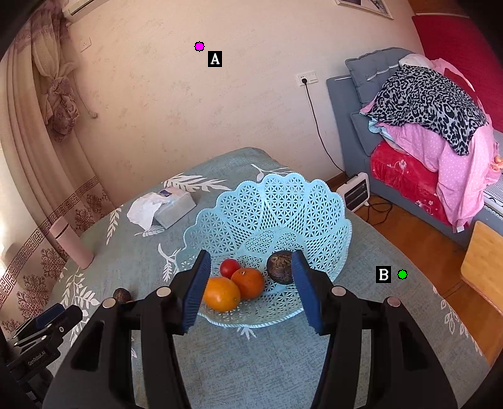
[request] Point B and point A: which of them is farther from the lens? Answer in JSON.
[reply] {"estimate": "point A"}
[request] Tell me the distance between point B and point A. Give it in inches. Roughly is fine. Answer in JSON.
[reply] {"estimate_in": 52}
